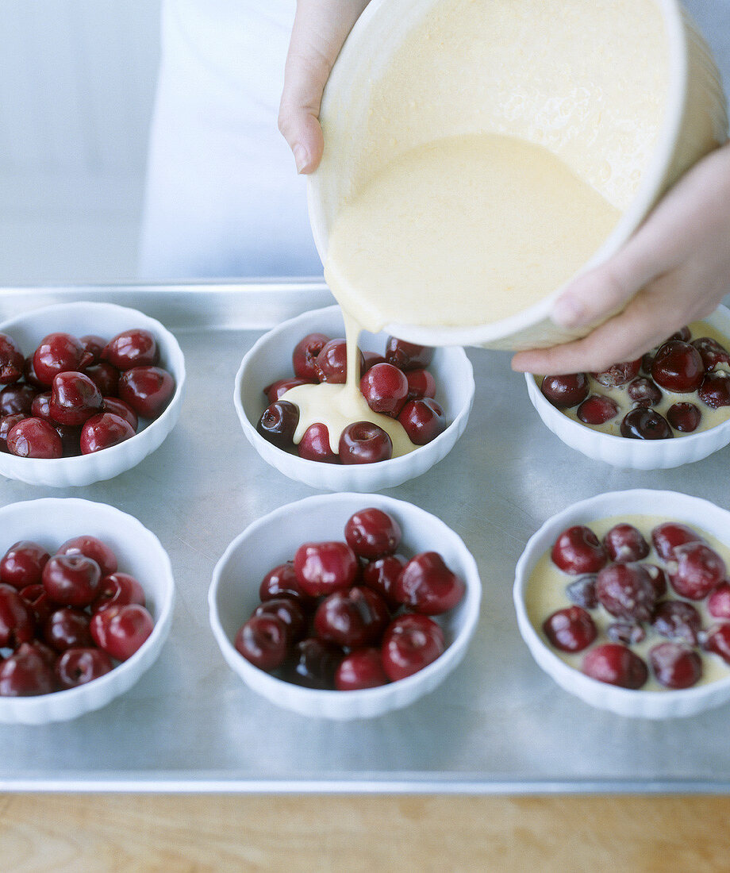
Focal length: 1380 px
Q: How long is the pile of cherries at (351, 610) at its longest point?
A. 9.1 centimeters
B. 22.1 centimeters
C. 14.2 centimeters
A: A
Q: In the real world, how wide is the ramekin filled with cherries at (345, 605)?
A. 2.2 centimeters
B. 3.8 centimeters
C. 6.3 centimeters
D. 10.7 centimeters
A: D
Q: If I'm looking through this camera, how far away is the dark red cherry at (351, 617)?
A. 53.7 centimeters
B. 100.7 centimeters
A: A
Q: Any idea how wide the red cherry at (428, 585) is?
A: 2.6 centimeters.
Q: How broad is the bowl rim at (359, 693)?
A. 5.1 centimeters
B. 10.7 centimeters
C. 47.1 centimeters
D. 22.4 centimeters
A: B
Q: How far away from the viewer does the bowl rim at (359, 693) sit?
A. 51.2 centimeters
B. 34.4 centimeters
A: A
